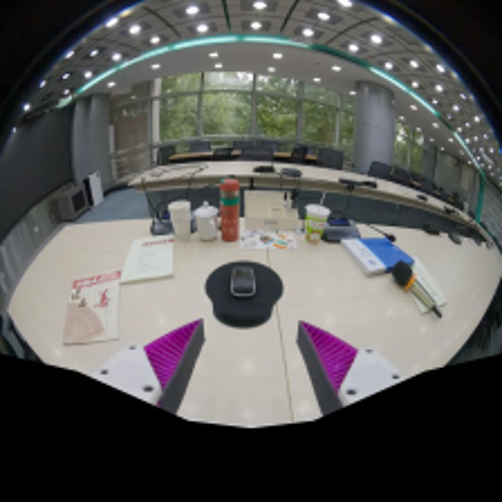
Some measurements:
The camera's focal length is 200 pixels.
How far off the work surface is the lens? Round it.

38 cm.

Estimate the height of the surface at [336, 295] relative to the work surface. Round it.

0 cm.

